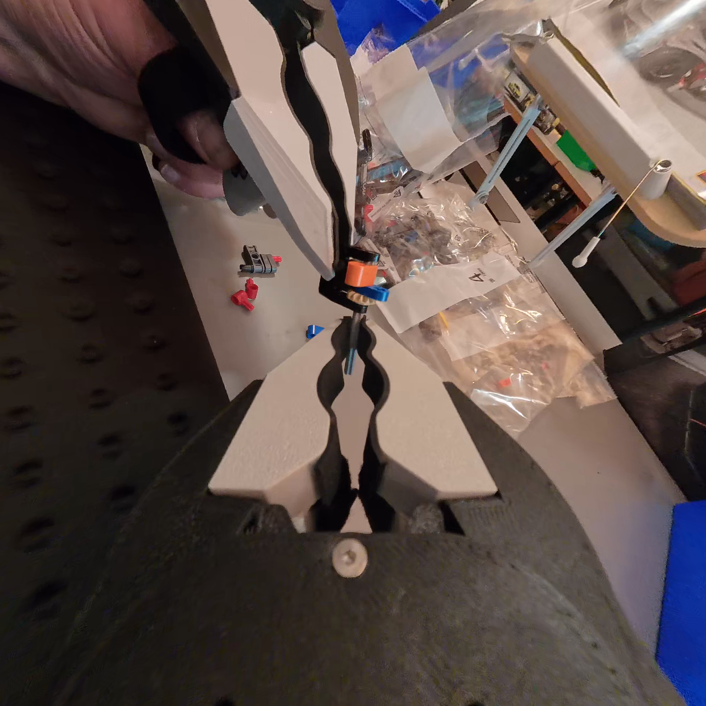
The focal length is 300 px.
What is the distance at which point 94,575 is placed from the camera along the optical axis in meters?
0.103

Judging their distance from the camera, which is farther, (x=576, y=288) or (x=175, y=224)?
(x=576, y=288)

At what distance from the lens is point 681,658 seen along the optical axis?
228mm

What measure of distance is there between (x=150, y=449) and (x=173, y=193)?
0.613 feet

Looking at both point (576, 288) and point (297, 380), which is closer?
point (297, 380)

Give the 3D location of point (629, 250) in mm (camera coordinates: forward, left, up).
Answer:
(1048, -979, 361)

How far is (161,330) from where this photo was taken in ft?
0.488

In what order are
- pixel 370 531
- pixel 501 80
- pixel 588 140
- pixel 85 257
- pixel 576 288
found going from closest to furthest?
pixel 85 257 < pixel 370 531 < pixel 501 80 < pixel 588 140 < pixel 576 288

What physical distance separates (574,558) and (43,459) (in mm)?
165

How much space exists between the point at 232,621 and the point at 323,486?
0.107ft

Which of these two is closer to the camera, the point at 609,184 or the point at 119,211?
the point at 119,211

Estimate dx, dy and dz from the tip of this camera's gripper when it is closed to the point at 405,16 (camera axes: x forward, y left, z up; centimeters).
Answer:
(28.0, -7.6, 47.6)

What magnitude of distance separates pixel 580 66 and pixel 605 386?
0.333 m

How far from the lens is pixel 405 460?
7.0 cm

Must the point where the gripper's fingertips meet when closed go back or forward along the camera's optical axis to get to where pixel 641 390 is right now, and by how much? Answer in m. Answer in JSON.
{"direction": "forward", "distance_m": 0.257}

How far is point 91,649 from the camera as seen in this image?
42mm

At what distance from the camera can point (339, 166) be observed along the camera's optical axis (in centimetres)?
12.4

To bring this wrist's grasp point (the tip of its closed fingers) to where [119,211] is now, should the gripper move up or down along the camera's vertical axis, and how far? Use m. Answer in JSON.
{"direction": "up", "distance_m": 0.065}

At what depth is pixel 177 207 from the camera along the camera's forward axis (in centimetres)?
21.3

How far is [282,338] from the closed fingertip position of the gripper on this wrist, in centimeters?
7.3

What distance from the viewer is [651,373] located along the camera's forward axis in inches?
15.69

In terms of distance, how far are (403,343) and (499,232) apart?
35.5 centimetres

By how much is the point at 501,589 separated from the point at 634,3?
0.506 metres

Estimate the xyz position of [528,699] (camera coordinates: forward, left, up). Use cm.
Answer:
(3.7, -2.2, -4.3)

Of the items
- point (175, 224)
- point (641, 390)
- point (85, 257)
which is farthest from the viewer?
point (641, 390)

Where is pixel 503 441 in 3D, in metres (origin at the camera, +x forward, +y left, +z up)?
(0.075, -0.038, -0.023)

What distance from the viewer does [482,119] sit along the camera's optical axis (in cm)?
23.8
